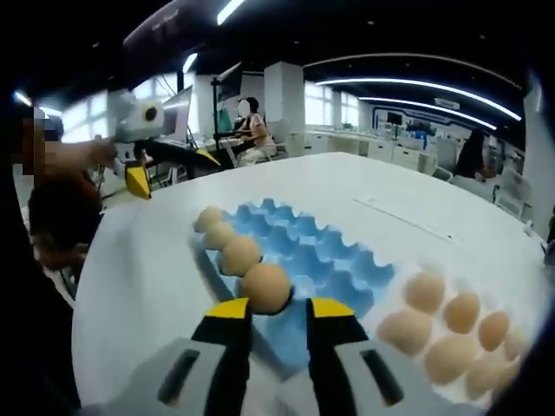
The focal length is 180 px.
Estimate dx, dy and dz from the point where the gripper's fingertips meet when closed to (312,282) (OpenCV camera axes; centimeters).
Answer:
(2.1, 1.1, 3.8)

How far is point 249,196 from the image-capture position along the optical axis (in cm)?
41.4

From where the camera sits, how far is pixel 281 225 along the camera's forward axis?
0.735 ft

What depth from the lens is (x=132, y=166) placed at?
156mm

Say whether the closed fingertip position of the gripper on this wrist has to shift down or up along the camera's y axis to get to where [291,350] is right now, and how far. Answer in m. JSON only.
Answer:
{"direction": "down", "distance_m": 0.038}

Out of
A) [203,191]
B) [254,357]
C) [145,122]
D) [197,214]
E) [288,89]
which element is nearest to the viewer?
[254,357]

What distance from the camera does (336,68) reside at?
3.454 meters

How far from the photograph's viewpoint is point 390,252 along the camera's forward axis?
0.221 metres

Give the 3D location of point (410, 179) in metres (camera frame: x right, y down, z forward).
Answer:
(0.492, -0.127, 0.546)

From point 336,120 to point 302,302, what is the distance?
637.5cm

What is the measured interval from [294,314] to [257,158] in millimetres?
2177

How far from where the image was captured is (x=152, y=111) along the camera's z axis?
0.623ft

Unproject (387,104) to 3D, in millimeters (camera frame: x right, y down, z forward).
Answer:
(3699, -3762, 4604)

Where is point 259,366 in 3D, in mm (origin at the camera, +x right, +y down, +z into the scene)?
(-16, 122, 106)

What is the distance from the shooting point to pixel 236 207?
14.38 inches

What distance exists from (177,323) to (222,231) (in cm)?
11.2

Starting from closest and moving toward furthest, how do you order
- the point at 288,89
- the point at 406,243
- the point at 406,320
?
the point at 406,320 → the point at 406,243 → the point at 288,89

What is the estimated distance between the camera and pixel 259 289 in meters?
0.126

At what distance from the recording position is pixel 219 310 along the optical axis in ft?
0.270

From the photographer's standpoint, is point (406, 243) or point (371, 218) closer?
point (406, 243)

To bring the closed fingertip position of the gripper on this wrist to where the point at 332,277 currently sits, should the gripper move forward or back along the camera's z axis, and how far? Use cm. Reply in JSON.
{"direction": "forward", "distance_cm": 3.0}

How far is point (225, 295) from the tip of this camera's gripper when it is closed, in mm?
88

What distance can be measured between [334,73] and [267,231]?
5.518 metres

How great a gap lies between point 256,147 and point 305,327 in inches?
94.54

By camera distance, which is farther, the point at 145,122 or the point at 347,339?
the point at 145,122

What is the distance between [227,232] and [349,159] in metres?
0.770
